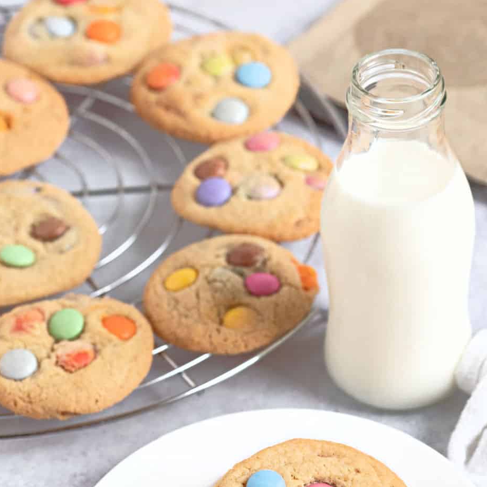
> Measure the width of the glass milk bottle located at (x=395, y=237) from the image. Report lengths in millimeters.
61 mm
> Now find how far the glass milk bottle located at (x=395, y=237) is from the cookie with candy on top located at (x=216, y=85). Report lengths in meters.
0.21 m
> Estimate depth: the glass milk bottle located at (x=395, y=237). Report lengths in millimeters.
685 mm
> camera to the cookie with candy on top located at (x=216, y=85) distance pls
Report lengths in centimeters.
85 cm
